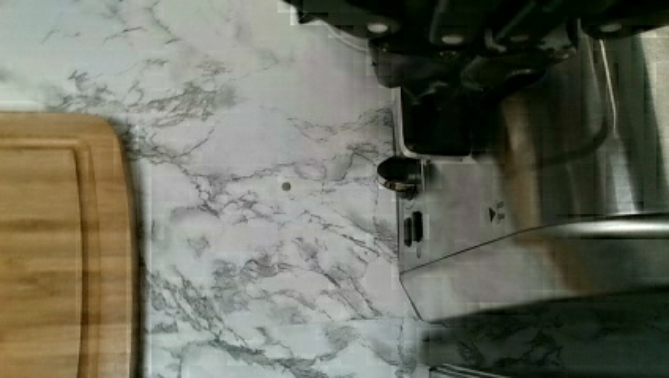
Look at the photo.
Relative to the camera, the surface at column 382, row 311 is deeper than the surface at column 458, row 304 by 8.0 centimeters.
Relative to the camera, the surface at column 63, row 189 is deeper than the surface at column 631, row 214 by 13.2 centimeters.
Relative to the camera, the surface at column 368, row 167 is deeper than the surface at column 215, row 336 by 4.5 centimeters.
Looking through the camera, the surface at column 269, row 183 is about 31.5 centimeters away.
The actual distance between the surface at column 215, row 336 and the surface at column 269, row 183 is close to 9.8 centimeters.
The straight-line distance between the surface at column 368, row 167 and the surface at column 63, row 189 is 18.3 centimeters.
